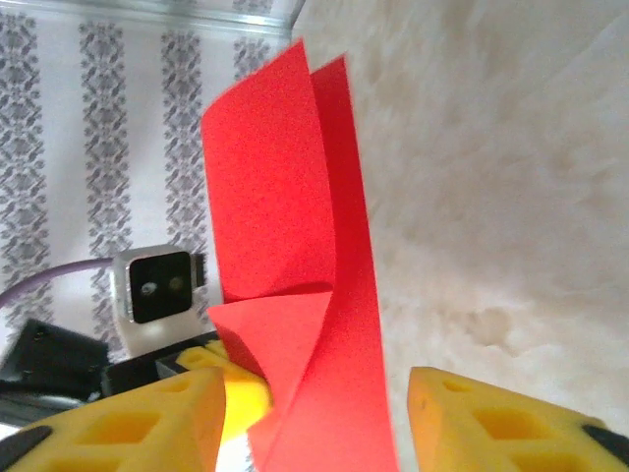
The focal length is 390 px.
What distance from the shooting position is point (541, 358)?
21.0cm

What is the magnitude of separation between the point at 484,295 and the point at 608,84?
135 mm

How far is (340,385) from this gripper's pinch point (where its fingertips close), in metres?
0.074

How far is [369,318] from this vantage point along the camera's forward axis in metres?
0.151

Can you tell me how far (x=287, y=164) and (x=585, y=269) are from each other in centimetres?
15.0

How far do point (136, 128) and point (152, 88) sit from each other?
81 mm

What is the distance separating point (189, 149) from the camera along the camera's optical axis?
29.19 inches

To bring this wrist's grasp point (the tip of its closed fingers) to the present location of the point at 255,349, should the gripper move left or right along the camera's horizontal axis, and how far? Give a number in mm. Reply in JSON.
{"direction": "left", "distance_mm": 30}

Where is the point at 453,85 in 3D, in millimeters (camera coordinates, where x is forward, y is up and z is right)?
(273, 110, 99)

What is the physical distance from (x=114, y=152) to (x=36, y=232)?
0.194m

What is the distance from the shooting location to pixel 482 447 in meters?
0.058

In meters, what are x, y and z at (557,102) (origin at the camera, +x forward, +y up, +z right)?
(0.195, 0.070, 0.124)

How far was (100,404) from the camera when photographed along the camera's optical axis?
71mm

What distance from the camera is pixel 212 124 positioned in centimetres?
19.7

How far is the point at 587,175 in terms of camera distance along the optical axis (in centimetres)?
18.1

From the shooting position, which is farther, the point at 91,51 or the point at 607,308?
the point at 91,51

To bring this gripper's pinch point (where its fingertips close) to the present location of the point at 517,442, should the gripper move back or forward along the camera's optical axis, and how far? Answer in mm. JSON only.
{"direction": "back", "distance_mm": 35}

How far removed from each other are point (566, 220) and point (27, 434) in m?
0.221

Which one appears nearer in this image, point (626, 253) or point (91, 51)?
point (626, 253)

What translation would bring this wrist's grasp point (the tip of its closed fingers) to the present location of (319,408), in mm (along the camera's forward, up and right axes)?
(77, -39, 2)

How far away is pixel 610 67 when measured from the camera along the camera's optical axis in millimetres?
169

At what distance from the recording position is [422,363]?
1.078 ft

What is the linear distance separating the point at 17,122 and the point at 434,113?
716 mm

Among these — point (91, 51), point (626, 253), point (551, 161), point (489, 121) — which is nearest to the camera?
point (626, 253)

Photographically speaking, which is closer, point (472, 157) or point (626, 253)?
point (626, 253)

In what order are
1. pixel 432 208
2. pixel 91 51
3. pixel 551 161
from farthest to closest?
pixel 91 51 > pixel 432 208 > pixel 551 161

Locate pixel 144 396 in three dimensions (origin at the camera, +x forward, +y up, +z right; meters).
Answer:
(0.074, -0.030, -0.033)
